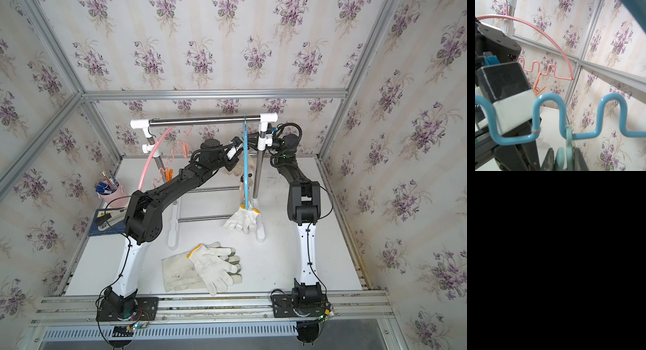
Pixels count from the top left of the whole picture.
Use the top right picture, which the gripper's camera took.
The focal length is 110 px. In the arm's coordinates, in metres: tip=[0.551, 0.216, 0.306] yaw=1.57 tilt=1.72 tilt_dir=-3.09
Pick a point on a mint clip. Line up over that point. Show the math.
Mint clip: pixel (568, 143)
Where the gripper would land: (563, 153)
Offset right in the image ~ -0.003 m
Offset up in the image ~ -0.010 m (measured parallel to the ground, though from here the point appears above the landing spot)
Image right, in the arm's axes = (cos(yaw), sin(yaw)) = (cos(1.57), sin(1.57)) = (0.001, 1.000)
Image up, in the arm's axes = (-sin(yaw), cos(yaw)) = (-1.000, 0.001)
Move = offset right * image right + offset up * image up = -0.003 * (0.001, 1.000) + (-0.010) * (-1.000, 0.001) = (0.010, -0.003) m
New position = tip + move = (0.551, 0.216) + (0.010, -0.003) = (0.561, 0.213) m
Distance to move = sqrt(0.010**2 + (-0.003)**2) = 0.010 m
Lined up before the move (within 0.02 m)? 0.010 < 0.02, so yes
